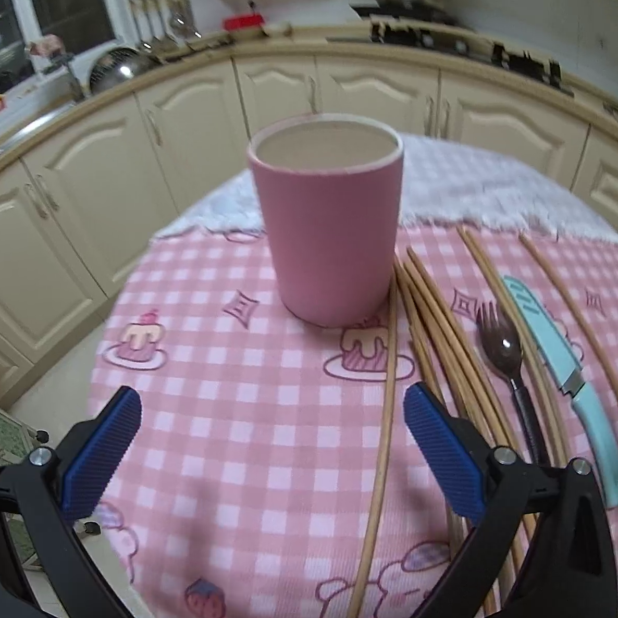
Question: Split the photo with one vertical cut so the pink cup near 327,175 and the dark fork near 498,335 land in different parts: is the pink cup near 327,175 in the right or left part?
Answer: left

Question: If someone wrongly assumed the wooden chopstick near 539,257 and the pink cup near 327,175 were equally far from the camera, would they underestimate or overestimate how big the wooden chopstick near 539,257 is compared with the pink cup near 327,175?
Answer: underestimate

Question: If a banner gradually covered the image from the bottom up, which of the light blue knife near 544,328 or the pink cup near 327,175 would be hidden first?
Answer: the light blue knife

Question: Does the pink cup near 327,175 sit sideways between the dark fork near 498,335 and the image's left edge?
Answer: yes

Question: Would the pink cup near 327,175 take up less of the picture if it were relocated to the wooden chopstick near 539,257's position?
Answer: yes

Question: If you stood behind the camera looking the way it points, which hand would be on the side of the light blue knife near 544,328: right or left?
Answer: right

